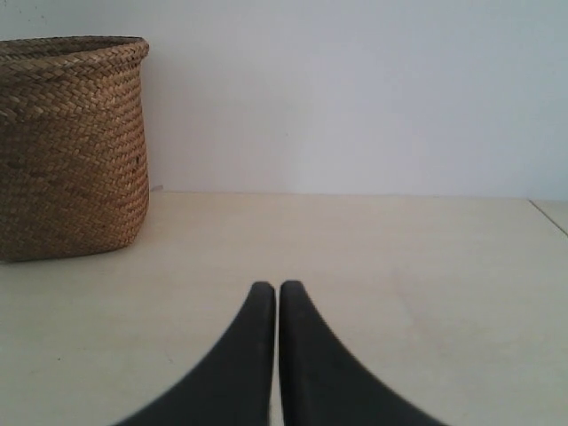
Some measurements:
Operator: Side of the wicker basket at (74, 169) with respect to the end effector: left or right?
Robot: It's left for the wicker basket.
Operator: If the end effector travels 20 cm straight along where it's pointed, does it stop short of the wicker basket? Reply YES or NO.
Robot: YES
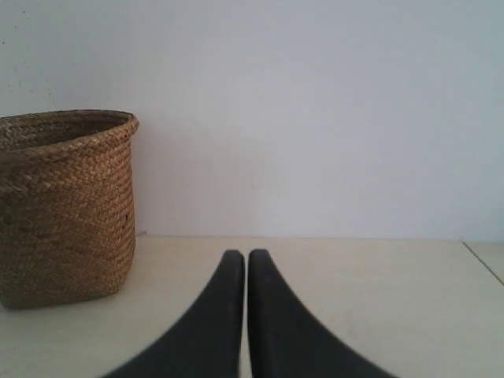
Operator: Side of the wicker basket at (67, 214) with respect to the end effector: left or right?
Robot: It's left for the wicker basket.
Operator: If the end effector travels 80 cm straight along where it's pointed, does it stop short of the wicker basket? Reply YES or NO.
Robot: NO
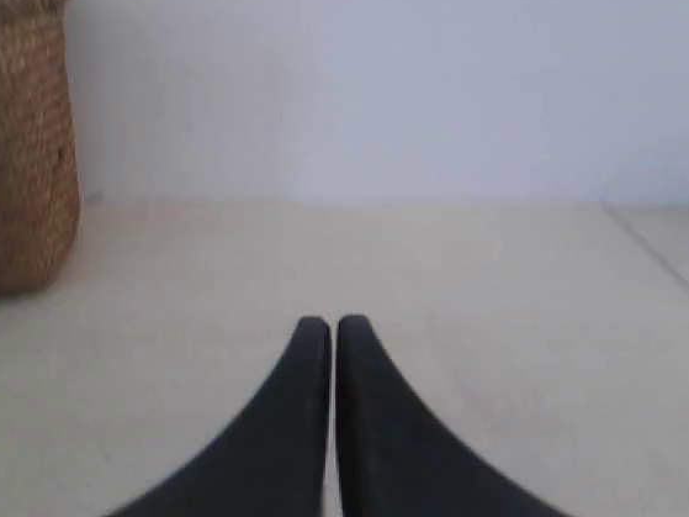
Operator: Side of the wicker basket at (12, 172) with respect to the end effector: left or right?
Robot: It's left for the wicker basket.
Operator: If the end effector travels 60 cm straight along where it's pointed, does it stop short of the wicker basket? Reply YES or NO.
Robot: NO
